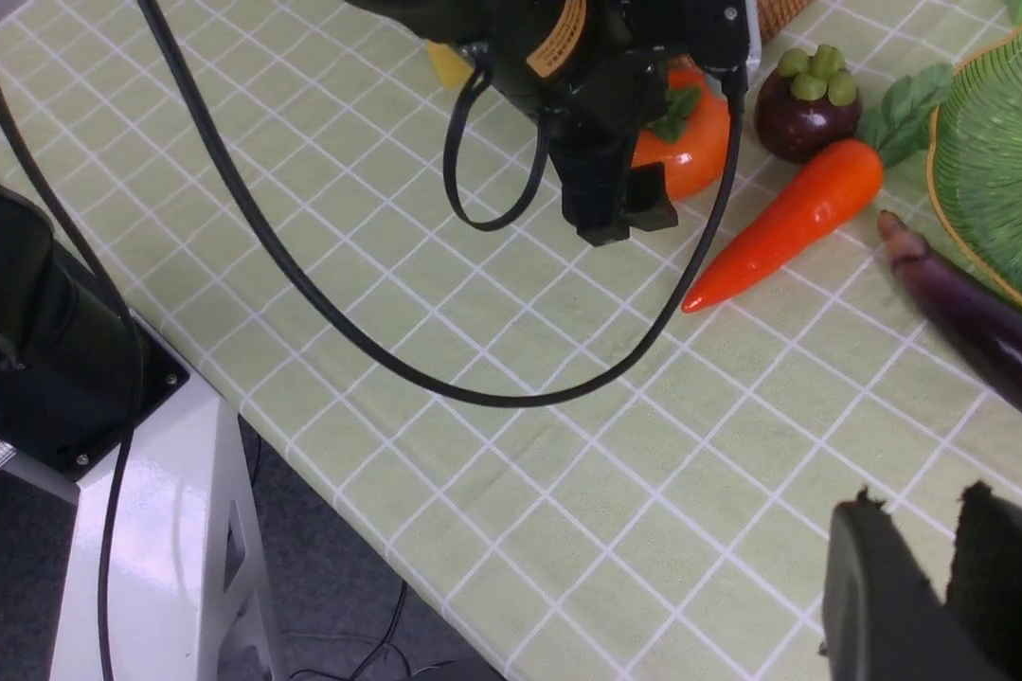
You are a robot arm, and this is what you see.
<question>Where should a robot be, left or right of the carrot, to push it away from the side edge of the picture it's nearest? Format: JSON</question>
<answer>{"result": "right"}</answer>
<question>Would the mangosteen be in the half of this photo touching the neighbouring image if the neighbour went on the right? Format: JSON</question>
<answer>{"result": "yes"}</answer>
